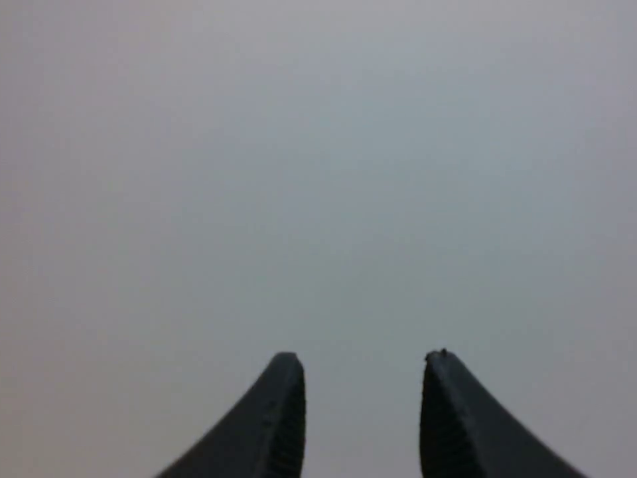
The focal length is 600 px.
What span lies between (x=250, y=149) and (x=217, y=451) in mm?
318

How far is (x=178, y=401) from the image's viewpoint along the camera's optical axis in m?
0.390

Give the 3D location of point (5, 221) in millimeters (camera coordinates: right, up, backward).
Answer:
(-196, 11, -391)

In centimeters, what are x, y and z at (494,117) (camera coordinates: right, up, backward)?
(11.3, 7.8, -38.2)

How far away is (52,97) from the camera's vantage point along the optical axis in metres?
0.389

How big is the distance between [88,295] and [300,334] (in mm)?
136

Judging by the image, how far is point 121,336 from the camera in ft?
1.280

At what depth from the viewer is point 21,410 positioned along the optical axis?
15.59 inches

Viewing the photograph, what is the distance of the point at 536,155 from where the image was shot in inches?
15.03

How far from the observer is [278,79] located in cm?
38.5

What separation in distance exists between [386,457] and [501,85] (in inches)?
9.91

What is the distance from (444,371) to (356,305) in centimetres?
28.2

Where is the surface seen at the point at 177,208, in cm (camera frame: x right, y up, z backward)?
(-8.9, 1.9, -38.6)

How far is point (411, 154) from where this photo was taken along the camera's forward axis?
1.255 ft

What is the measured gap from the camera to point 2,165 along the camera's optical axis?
39.1 centimetres

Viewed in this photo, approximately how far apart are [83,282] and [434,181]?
23.2 cm

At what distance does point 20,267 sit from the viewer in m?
0.392
